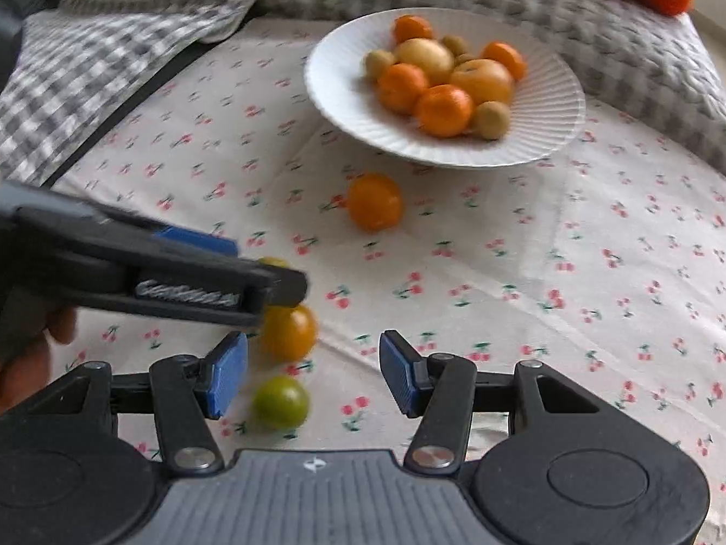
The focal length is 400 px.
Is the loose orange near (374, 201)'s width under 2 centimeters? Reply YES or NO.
NO
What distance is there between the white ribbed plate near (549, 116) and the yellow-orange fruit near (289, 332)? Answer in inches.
roughly 9.1 inches
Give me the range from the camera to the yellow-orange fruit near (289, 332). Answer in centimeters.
Maybe 19.8 centimeters.
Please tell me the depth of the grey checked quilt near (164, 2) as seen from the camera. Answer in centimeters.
It's 43.7 centimeters away.
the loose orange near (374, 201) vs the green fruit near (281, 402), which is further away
The loose orange is the more distant one.
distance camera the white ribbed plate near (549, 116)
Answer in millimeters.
I'd estimate 243 millimeters.
